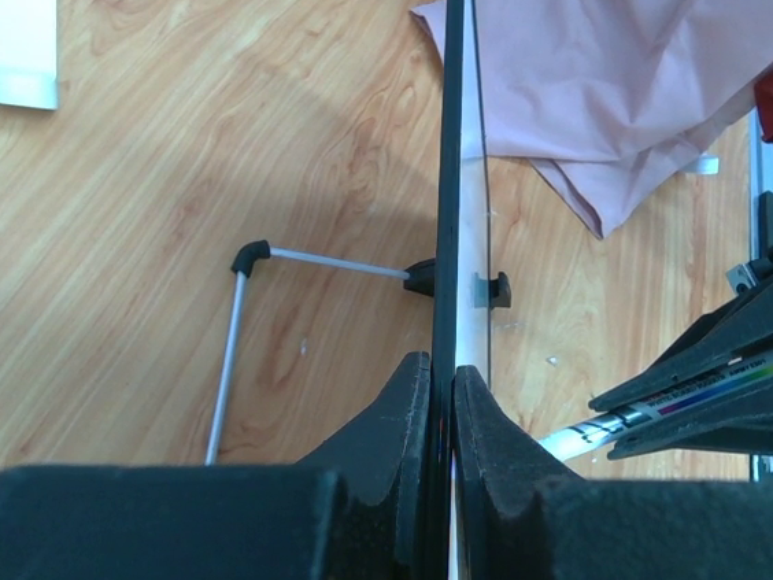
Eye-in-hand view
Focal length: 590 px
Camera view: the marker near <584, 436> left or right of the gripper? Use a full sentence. For alignment with the marker near <584, 436>, the direction of travel is right.
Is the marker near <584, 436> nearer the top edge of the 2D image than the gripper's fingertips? No.
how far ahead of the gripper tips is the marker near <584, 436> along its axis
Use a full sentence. For the fingertips to be even with the marker near <584, 436>, the arm must advance 0.011 m.
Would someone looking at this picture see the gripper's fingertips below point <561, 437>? No.
